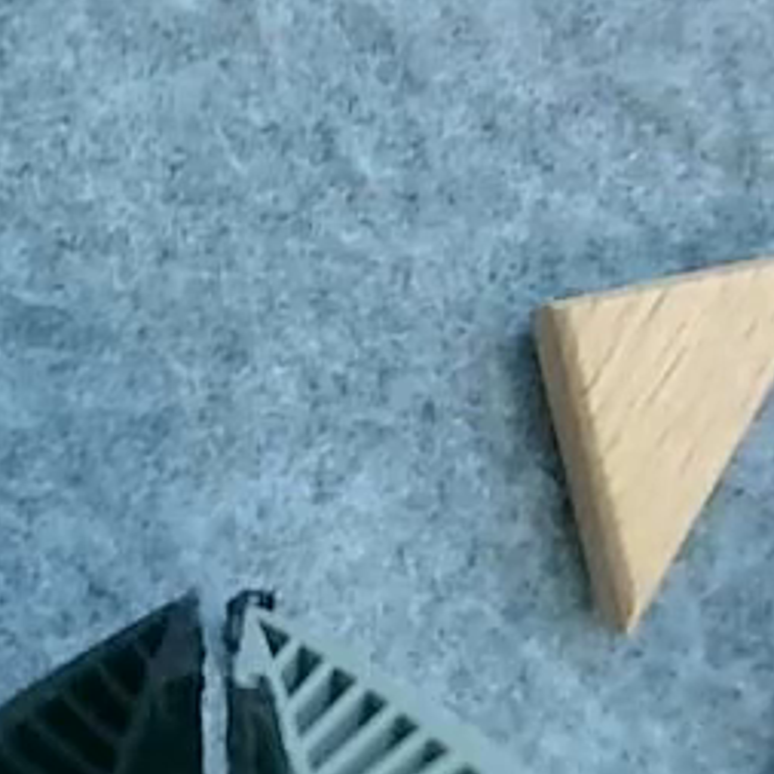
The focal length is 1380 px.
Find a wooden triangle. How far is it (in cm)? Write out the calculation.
Pixel: (662, 368)
Edge pixels: (539, 326), (738, 439)
Span in the image = sqrt((738 - 539)**2 + (439 - 326)**2) = 229 px
Real span ~ 2.3 cm
Distance from the camera = focal length * real span / span in the image = 1380 * 2.3 / 229 = 13.9 cm
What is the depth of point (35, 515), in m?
0.135
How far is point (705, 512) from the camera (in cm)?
14.9
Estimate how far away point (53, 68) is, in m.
0.140
